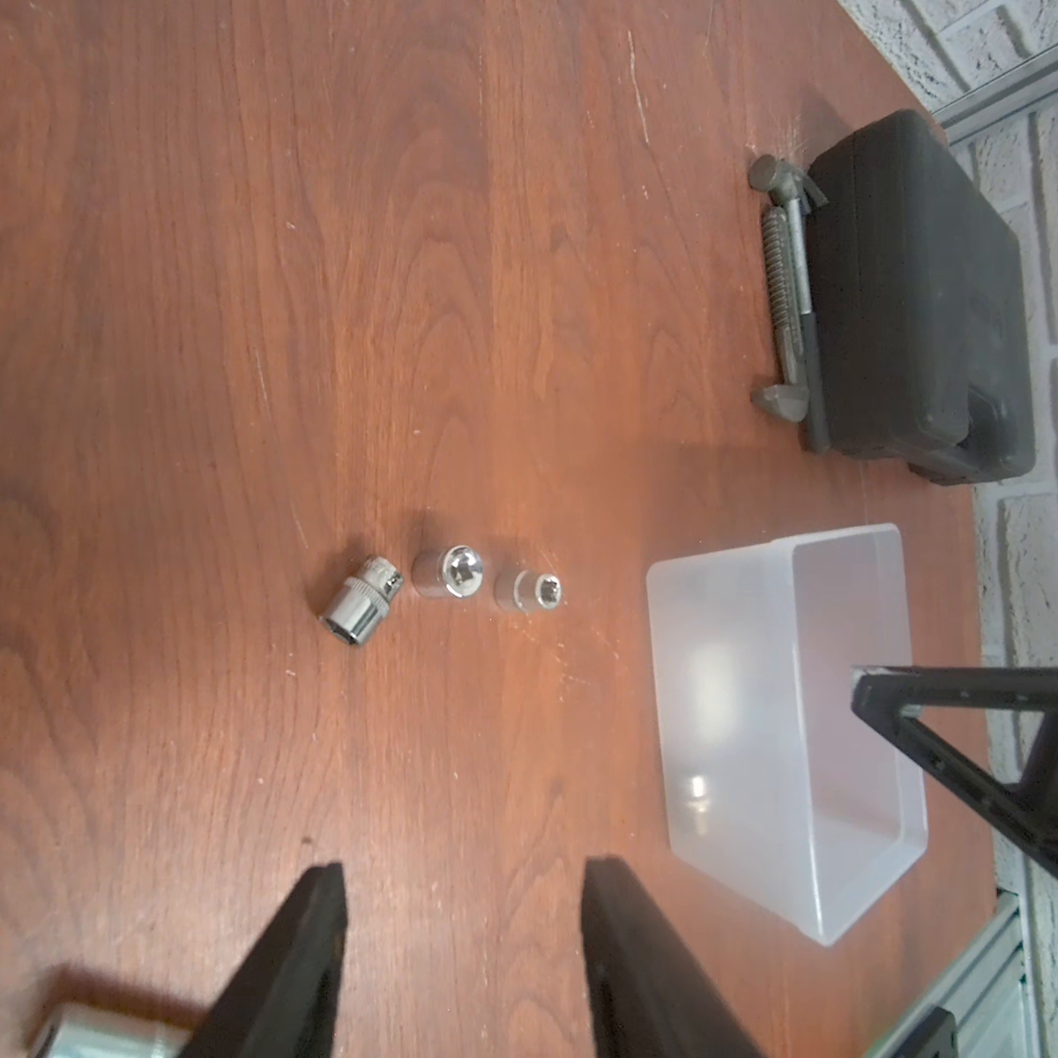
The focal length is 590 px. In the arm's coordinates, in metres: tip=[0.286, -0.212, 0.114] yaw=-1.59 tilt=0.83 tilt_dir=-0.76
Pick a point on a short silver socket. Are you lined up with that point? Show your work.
Short silver socket: pixel (525, 592)
Going straight down, the gripper lands at: (269, 755)
Error right in the image ≈ 0.087 m
Error up in the image ≈ 0.046 m
Image right, in the arm's axes = (cos(yaw), sin(yaw)) = (cos(-1.59), sin(-1.59)) = (-0.019, -1.000)
Image up, in the arm's axes = (-sin(yaw), cos(yaw)) = (1.000, -0.019)
Move = error right × image right + error up × image up = 0.087 × (-0.019, -1.000) + 0.046 × (1.000, -0.019) = (0.044, -0.088) m
New position = tip + move = (0.286, -0.212) + (0.044, -0.088) = (0.330, -0.300) m
Length of the move = √(0.044² + (-0.088)²) = 0.098 m
Lined up (within 0.02 m)? 0.098 ≥ 0.02, so no
